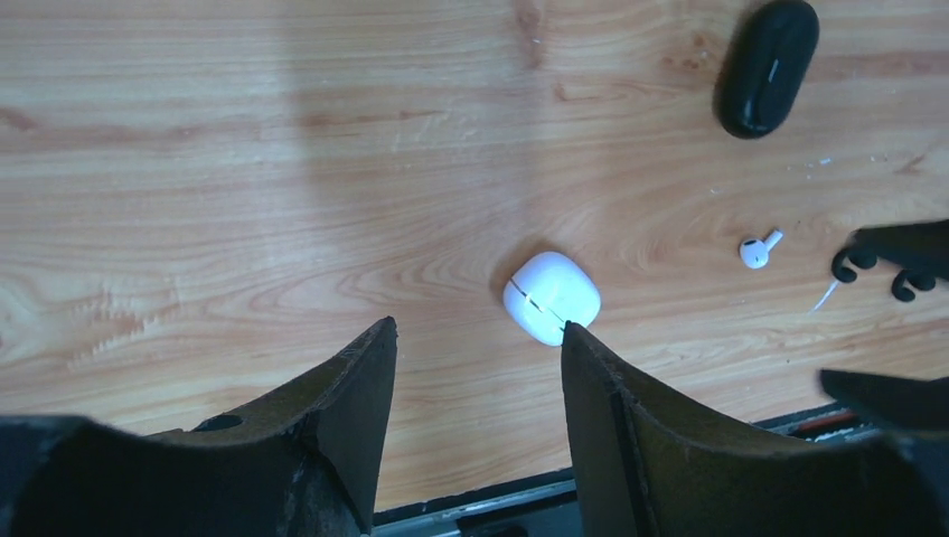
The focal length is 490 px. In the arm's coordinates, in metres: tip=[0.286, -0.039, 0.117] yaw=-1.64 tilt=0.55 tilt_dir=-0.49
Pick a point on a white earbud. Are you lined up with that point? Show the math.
White earbud: pixel (752, 251)
Going straight down, the gripper lands at: (426, 226)
Offset right in the image ≈ 0.204 m
Offset up in the image ≈ -0.026 m
Image right, in the arm's axes = (cos(yaw), sin(yaw)) = (cos(-1.64), sin(-1.64)) = (-0.069, -0.998)
Image up, in the arm's axes = (-sin(yaw), cos(yaw)) = (0.998, -0.069)
Move = offset right · image right + offset up · image up = 0.204 · (-0.069, -0.998) + (-0.026) · (0.998, -0.069) = (-0.040, -0.202) m
Goal = tip + move = (0.286, -0.039) + (-0.040, -0.202) = (0.246, -0.241) m
Length of the move = √((-0.040)² + (-0.202)²) = 0.206 m
Lined up (within 0.02 m)? 0.206 ≥ 0.02, so no
